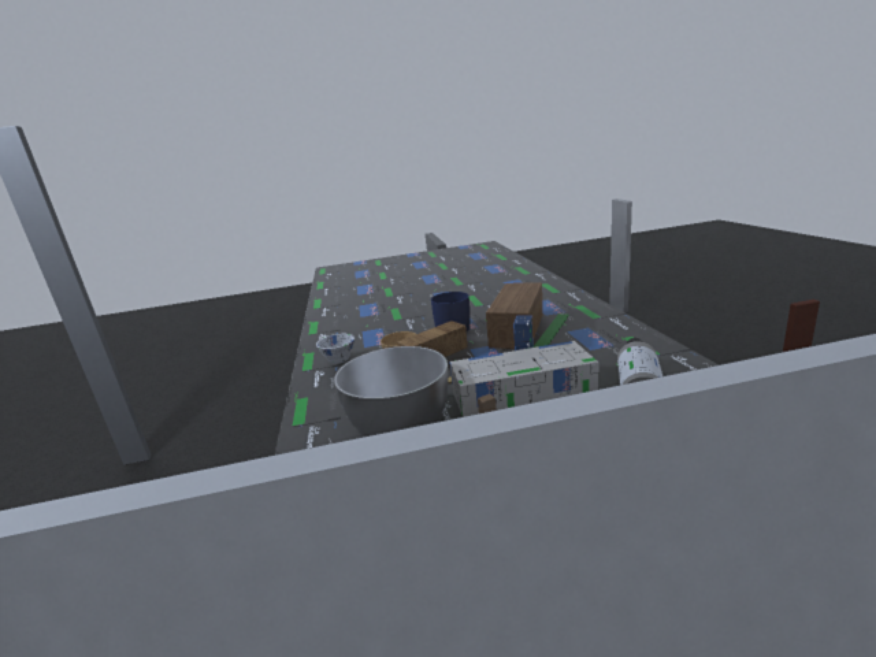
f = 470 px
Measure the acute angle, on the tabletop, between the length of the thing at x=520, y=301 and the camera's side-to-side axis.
71 deg.

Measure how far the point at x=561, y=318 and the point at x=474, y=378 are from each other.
17.7 in.

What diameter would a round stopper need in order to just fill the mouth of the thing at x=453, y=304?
3.5 in.

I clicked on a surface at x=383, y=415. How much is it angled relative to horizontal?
83 deg.

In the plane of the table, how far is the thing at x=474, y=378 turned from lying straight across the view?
9 deg.

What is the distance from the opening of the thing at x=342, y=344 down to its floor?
1.6 in.

